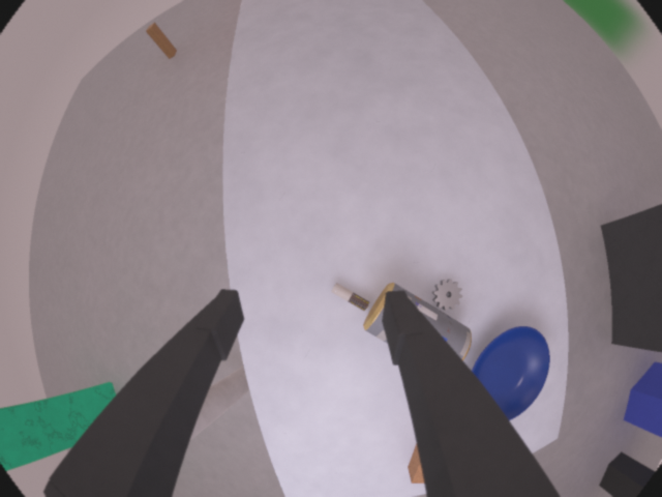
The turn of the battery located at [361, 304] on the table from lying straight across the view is 31°.
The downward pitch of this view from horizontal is 79°.
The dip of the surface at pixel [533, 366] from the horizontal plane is 39°.
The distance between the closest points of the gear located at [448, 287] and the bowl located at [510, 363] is 6.8 cm.
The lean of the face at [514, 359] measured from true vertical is 90°.
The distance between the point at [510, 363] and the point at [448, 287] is 16.8 cm.
